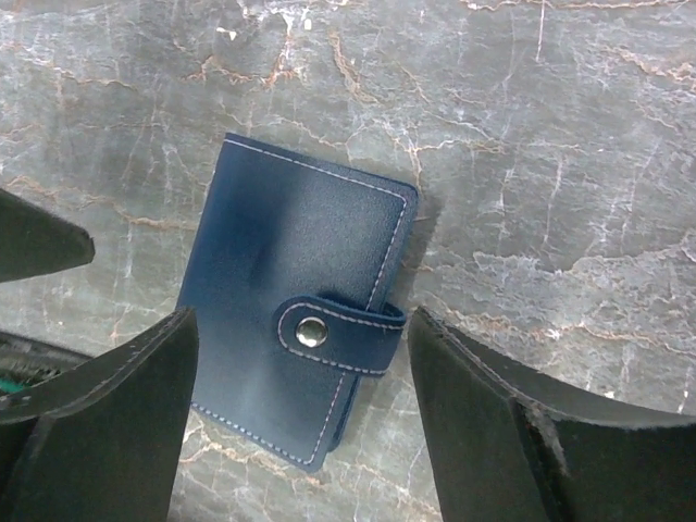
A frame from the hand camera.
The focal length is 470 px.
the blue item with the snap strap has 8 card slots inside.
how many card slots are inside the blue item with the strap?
it has 8 card slots inside.

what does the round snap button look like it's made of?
shiny silver metal

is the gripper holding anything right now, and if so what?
nothing, it looks empty

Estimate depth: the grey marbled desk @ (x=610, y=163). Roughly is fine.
15 cm.

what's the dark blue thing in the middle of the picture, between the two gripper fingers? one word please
wallet

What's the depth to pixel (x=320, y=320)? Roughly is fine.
15 cm.

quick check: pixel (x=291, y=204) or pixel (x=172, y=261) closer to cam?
Pixel (x=291, y=204).

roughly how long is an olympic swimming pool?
50 metres

